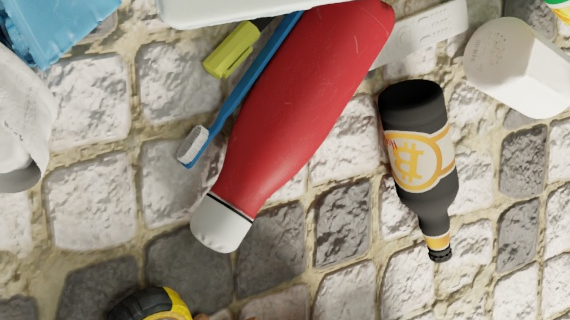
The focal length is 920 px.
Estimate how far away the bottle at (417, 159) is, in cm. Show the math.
Edges: (406, 80), (442, 262)
Physical size ≈ 17.3 cm
Size in the image = √((442 − 406)² + (262 − 80)²) = 186 px
Depth = focal length × physical size / size in the image = 920 × 17.3 / 186 = 85.6 cm
